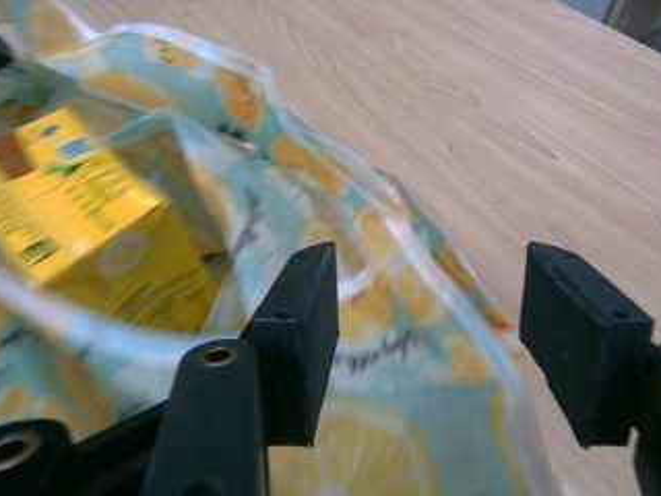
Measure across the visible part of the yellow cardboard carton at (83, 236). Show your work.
Physical size ≈ 4.0 cm
Edges: (40, 284), (137, 177)
Size in the image = √((137 - 40)² + (284 - 177)²) = 144 px
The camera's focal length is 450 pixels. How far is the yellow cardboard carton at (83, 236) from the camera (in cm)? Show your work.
Depth = focal length · physical size / size in the image = 450 · 4.0 / 144 = 12.5 cm
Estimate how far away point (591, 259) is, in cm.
26.1
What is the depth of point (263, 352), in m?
0.07
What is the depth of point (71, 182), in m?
0.14
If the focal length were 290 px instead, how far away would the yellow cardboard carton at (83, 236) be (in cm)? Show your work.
Depth = focal length · physical size / size in the image = 290 · 4.0 / 144 = 8.1 cm
